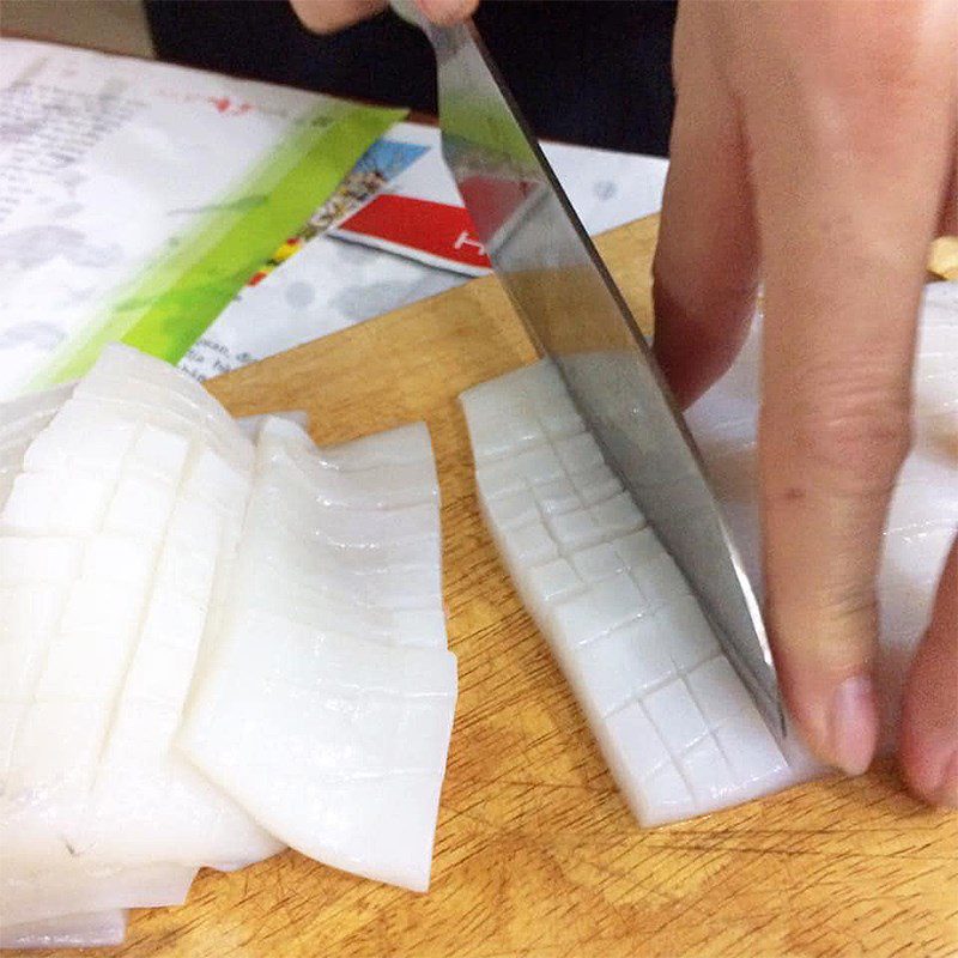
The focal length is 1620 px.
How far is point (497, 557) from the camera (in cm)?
27.9
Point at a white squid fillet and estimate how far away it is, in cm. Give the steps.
Location: (337, 658)
Endpoints: (333, 866), (337, 449)
Apparent size = sqrt((337 - 333)^2 + (866 - 449)^2) = 417 px
Actual size: about 6.5 cm
Depth = focal length * actual size / apparent size = 1620 * 6.5 / 417 = 25.3 cm
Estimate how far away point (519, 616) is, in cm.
27.0
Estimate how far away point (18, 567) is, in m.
0.244
